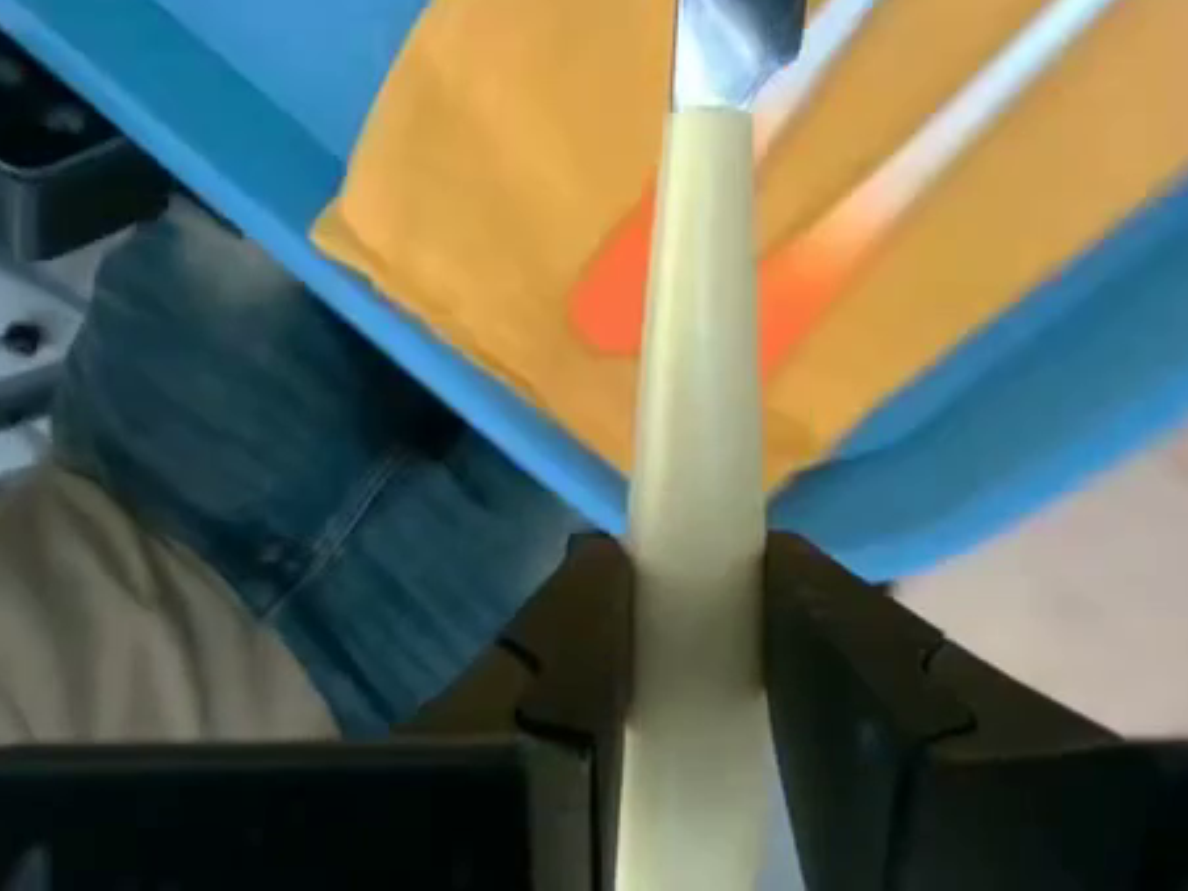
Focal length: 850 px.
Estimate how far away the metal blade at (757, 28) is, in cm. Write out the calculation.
Real size ≈ 1.5 cm
Opposite edges: (679, 28), (802, 28)
Size in pixels = 802 - 679 = 123 px
Depth = focal length · real size / size in pixels = 850 · 1.5 / 123 = 10.4 cm
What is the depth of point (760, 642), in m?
0.094
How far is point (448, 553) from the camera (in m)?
0.473
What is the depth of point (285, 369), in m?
0.468
